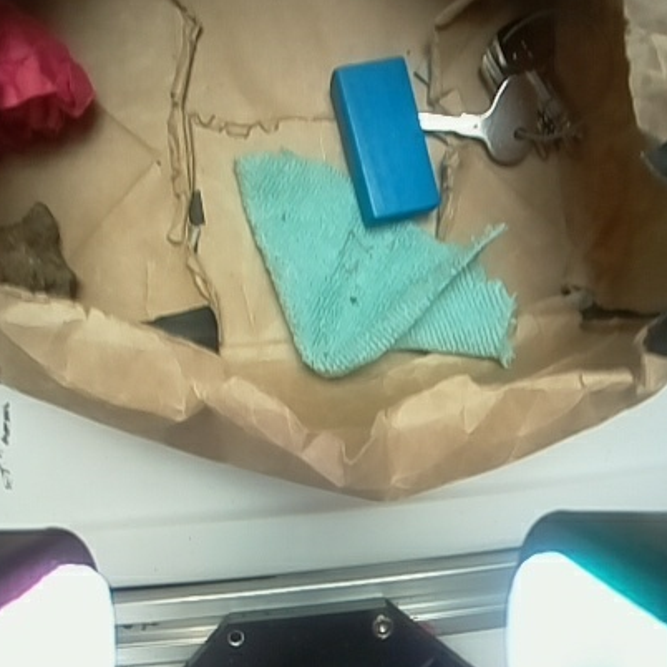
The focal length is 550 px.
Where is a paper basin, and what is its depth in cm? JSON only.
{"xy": [289, 437], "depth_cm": 10.0}
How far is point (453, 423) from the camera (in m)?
0.112
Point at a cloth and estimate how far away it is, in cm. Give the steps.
Location: (370, 271)
Edges: (265, 267), (485, 250)
Size in the image = √((485 - 265)² + (267 - 250)²) = 221 px
Physical size ≈ 9.0 cm
Depth = focal length · physical size / size in the image = 550 · 9.0 / 221 = 22.4 cm
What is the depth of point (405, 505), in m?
0.232
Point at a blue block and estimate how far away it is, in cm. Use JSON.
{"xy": [384, 140], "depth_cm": 21.3}
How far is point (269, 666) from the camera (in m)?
0.217
